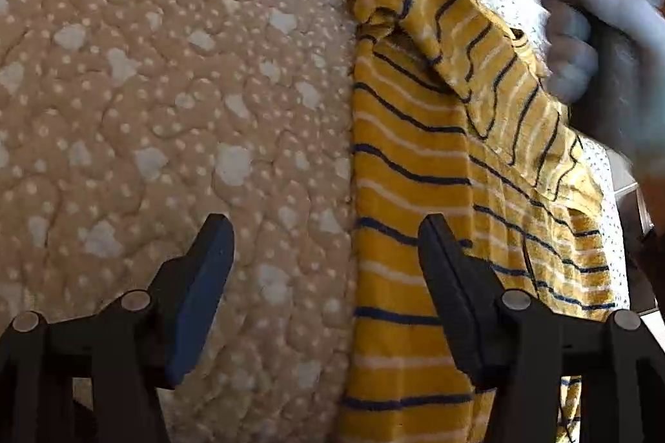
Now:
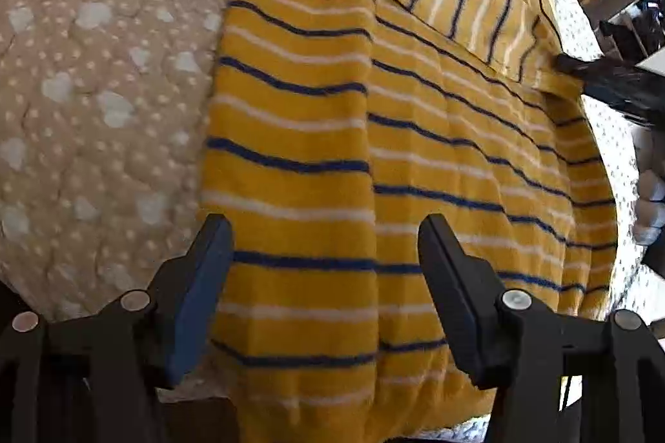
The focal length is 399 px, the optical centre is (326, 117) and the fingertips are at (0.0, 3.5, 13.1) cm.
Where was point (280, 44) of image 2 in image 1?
[401, 194]
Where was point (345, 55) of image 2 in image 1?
[455, 207]
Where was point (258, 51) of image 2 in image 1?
[388, 206]
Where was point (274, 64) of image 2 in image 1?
[400, 218]
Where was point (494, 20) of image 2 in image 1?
[543, 144]
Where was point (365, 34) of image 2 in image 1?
[467, 183]
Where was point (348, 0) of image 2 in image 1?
[449, 140]
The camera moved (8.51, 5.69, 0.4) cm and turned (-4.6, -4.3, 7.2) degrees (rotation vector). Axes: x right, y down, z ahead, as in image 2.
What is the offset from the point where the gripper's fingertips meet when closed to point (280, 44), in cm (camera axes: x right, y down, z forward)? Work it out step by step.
Match in image 1: (401, 194)
Lens distortion: small
Corrected for the turn = (401, 194) rotated by (4.6, 4.3, -7.2) degrees = (439, 150)
Disparity in x = 439 - 280 = 159 px
Pixels from centre = 439 - 326 = 113 px
Depth = (focal length · move right - pixels from centre · move ahead) / disparity = (399 · 8.51 - 113 · 0.4) / 159 = (3395.49 - 45.2) / 159 = 3350.29 / 159 = 21.1 cm
Right of the camera ≈ -2.5 cm
Down from the camera ≈ -4.0 cm
Offset = (right, down, depth) - fingertips = (-2.5, -4.0, 21.1) - (0.0, 3.5, 13.1) = (-2.5, -7.5, 8.0) cm
Would closing now pinch that exact spot? no
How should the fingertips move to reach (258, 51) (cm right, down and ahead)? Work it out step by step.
Match in image 1: (388, 206)
Lens distortion: small
Corrected for the turn = (388, 206) rotated by (4.6, 4.3, -7.2) degrees = (427, 164)
Disparity in x = 427 - 258 = 169 px
Pixels from centre = 427 - 326 = 101 px
Depth = (focal length · move right - pixels from centre · move ahead) / disparity = (399 · 8.51 - 101 · 0.4) / 169 = (3395.49 - 40.4) / 169 = 3355.09 / 169 = 19.9 cm
Right of the camera ≈ -3.5 cm
Down from the camera ≈ -3.4 cm
Offset = (right, down, depth) - fingertips = (-3.5, -3.4, 19.9) - (0.0, 3.5, 13.1) = (-3.5, -6.9, 6.8) cm
Would closing now pinch that exact spot? no
